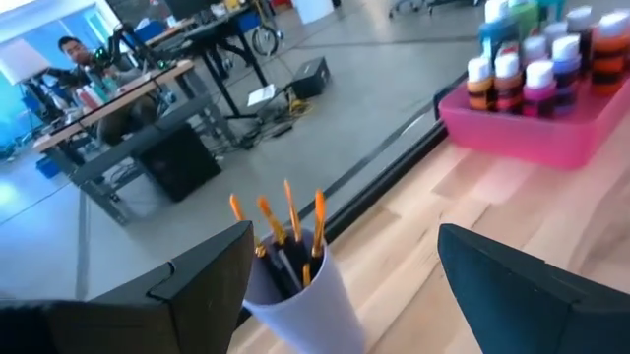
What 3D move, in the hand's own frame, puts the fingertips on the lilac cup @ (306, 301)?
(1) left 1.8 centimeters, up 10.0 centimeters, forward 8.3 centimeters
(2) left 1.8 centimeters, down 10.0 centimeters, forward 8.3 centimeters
2
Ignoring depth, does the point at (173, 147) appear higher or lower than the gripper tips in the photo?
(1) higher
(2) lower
1
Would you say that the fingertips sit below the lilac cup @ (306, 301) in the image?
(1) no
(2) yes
1
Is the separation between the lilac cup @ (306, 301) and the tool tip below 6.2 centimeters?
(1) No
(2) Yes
1
